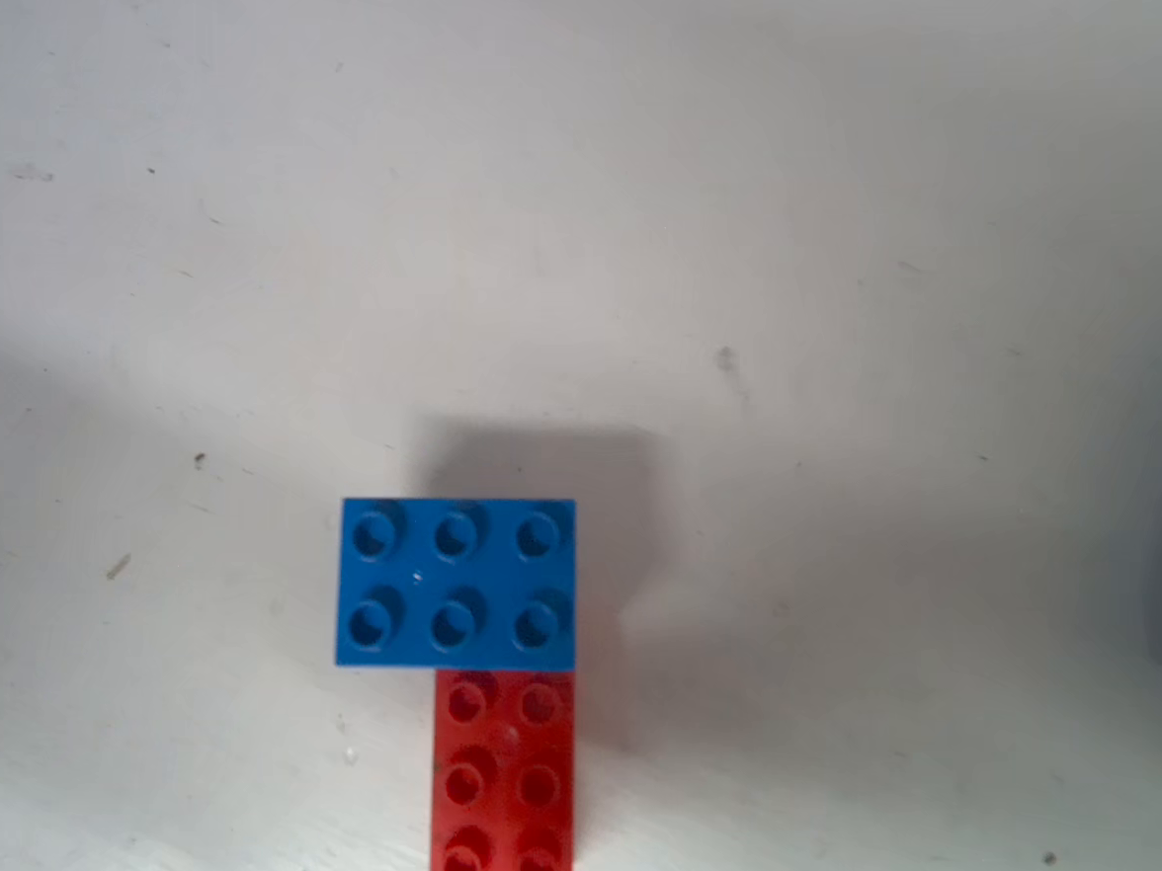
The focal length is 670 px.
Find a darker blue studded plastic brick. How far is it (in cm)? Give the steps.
Location: (453, 574)
Edge pixels: (339, 583), (574, 585)
Span in the image = √((574 − 339)² + (585 − 583)²) = 235 px
Actual span ≈ 4.3 cm
Distance = focal length × actual span ÷ span in the image = 670 × 4.3 ÷ 235 = 12.3 cm
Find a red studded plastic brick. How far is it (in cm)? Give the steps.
Location: (505, 713)
Edge pixels: (433, 784), (572, 787)
Span in the image = √((572 − 433)² + (787 − 784)²) = 139 px
Actual span ≈ 2.8 cm
Distance = focal length × actual span ÷ span in the image = 670 × 2.8 ÷ 139 = 13.5 cm
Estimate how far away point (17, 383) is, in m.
0.161
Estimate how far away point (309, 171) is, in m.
0.156
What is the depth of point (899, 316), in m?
0.153
